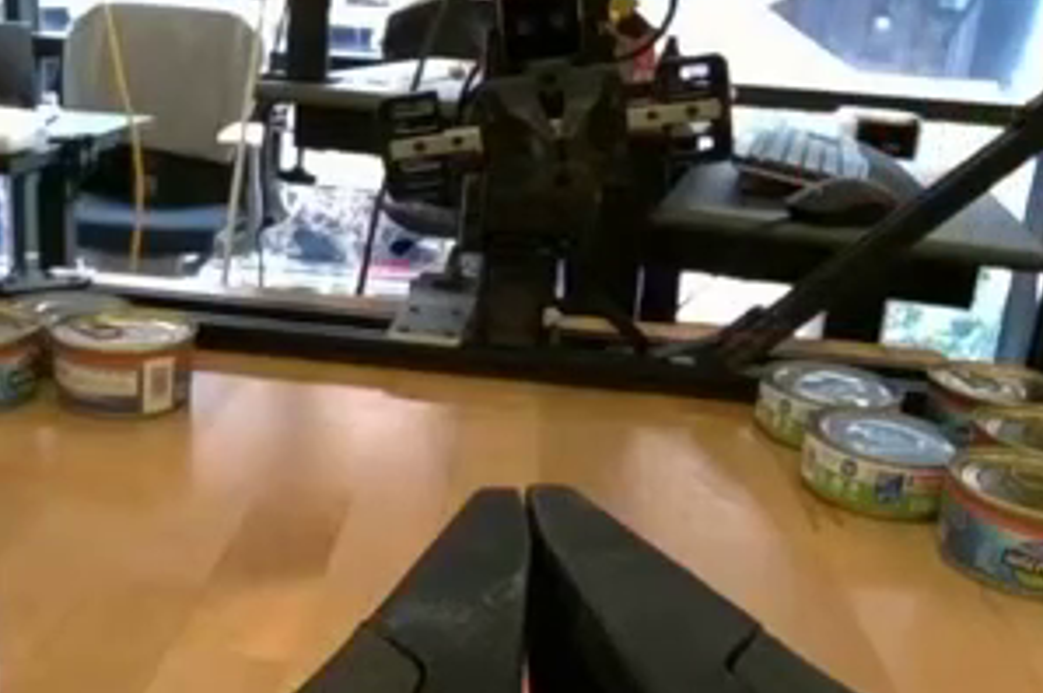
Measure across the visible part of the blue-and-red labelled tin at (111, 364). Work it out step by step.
Real size ~ 7.7 cm
Opposite edges: (54, 364), (190, 364)
Size in pixels = 190 - 54 = 136 px
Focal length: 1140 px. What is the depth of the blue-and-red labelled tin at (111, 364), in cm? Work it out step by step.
Depth = focal length * real size / size in pixels = 1140 * 7.7 / 136 = 64.5 cm
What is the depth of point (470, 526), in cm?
9.2
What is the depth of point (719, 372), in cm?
73.8
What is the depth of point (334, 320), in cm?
79.1
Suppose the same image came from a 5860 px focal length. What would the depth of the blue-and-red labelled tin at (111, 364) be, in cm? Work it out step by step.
Depth = focal length * real size / size in pixels = 5860 * 7.7 / 136 = 331.8 cm
